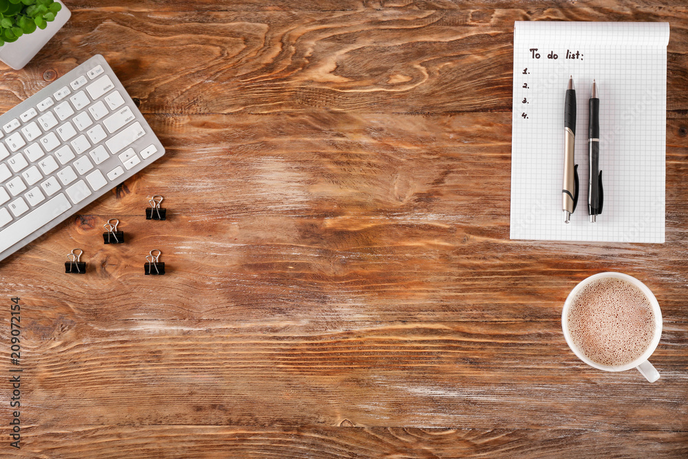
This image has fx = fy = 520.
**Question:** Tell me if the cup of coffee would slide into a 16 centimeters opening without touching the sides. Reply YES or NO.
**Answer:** YES.

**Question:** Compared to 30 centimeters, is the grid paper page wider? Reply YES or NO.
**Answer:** NO.

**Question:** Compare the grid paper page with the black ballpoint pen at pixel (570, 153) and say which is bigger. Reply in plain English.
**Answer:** By real-world size, the winner out of the grid paper page and the black ballpoint pen at pixel (570, 153) is the grid paper page.

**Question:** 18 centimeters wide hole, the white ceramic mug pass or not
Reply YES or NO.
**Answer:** YES.

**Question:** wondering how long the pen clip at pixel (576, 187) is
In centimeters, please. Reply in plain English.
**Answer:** The estimate for the length of the pen clip at pixel (576, 187) is 4.5 centimeters.

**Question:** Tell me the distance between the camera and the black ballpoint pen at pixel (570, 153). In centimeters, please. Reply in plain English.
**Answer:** The black ballpoint pen at pixel (570, 153) appears at a camera distance of 49.0 centimeters.

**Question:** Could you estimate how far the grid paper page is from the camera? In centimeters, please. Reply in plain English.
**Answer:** Looking through the camera, the grid paper page is about 50.0 centimeters away.

